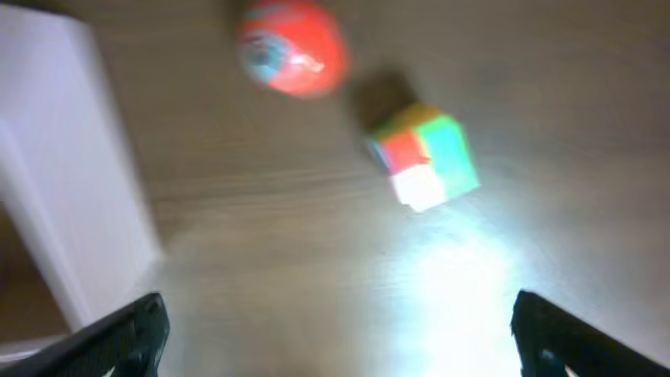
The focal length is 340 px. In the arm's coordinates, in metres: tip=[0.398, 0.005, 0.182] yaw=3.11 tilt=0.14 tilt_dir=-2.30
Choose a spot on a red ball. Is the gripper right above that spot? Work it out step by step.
Red ball: at (294, 51)
Going straight down, the gripper lands at: (312, 155)
Gap right in the image ~ -0.011 m
Gap up in the image ~ 0.076 m
Image right, in the arm's axes = (cos(yaw), sin(yaw)) = (cos(3.11), sin(3.11)) = (-1.000, 0.032)
Image up, in the arm's axes = (-sin(yaw), cos(yaw)) = (-0.032, -1.000)
Move = gap right * image right + gap up * image up = -0.011 * (-1.000, 0.032) + 0.076 * (-0.032, -1.000) = (0.009, -0.076) m
Goal = tip + move = (0.398, 0.005) + (0.009, -0.076) = (0.407, -0.071) m
Distance to move = sqrt(0.009**2 + (-0.076)**2) = 0.077 m
Lined up (within 0.02 m)? 0.077 >= 0.02, so no
